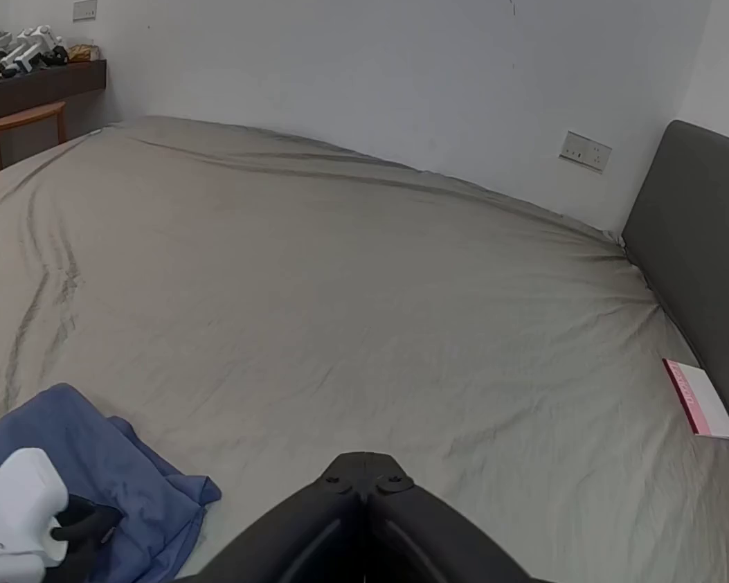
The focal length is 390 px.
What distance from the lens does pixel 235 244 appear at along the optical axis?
723mm

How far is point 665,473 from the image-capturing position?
44.1 centimetres

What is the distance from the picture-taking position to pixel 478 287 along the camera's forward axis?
2.508 feet

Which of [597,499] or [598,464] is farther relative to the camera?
[598,464]

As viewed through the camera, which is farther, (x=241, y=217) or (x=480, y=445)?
(x=241, y=217)

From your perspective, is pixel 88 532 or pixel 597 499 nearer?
pixel 88 532

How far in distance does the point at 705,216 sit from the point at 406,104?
3.268ft

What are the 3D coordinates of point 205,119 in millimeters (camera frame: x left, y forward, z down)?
(641, 1405, -694)

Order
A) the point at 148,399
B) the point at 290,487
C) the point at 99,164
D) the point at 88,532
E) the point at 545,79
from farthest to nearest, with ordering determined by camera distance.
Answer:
1. the point at 545,79
2. the point at 99,164
3. the point at 148,399
4. the point at 290,487
5. the point at 88,532

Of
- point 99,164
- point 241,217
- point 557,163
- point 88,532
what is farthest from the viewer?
point 557,163

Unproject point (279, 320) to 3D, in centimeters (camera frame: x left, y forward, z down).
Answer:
(12.8, 57.8, 4.3)

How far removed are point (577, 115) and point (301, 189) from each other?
37.39 inches

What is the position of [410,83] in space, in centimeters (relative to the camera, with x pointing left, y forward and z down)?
(-15.5, 119.4, -69.9)

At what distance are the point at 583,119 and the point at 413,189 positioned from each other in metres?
0.66

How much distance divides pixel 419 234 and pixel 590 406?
0.54 m

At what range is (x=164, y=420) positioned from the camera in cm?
39.9

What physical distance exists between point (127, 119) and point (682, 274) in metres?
2.16

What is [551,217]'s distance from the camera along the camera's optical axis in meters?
1.22

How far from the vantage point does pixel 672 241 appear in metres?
0.91

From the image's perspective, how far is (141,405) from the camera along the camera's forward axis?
40.5 centimetres

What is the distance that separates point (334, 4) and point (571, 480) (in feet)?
4.69

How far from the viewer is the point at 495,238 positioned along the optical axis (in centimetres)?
98.6

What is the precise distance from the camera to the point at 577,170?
121.2 cm
